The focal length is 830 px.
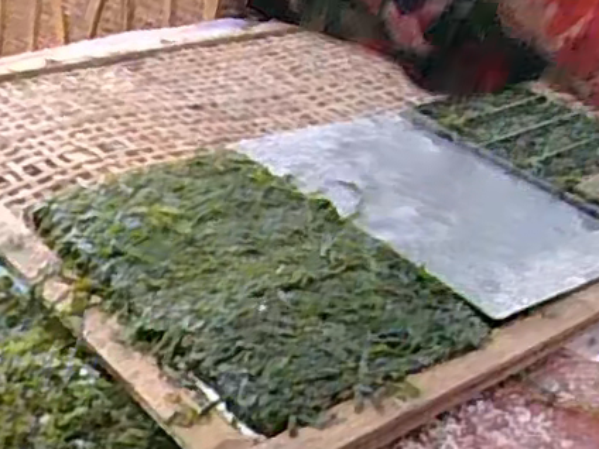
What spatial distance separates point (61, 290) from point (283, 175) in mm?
293

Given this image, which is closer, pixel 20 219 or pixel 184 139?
pixel 20 219

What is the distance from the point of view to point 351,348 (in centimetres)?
62.5

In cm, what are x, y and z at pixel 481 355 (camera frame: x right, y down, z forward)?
(14.4, 10.4, 66.2)

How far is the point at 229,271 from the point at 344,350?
13.4 centimetres

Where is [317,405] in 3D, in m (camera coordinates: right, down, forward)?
(0.012, 0.124, 0.568)

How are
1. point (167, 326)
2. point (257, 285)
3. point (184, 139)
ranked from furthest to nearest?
point (184, 139)
point (257, 285)
point (167, 326)

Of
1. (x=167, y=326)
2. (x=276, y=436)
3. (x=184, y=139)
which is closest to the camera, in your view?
(x=276, y=436)

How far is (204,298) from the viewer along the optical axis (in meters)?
0.657

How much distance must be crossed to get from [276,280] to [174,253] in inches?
3.60

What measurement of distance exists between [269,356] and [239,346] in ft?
0.074

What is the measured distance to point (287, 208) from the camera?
2.647 ft

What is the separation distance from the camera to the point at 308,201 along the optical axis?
825mm

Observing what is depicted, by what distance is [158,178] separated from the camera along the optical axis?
839mm

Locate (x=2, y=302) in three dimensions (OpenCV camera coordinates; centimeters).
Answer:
(-26.3, 6.9, 73.7)

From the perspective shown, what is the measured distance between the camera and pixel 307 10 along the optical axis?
27.8 centimetres

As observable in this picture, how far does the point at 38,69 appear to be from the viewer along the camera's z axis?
3.863 ft

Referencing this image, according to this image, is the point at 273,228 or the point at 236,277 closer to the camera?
the point at 236,277

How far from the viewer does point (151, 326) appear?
0.623 meters

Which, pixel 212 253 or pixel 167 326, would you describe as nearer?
pixel 167 326

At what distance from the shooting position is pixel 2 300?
0.743 m

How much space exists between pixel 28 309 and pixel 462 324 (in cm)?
37.5

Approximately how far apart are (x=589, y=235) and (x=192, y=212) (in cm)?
43.6
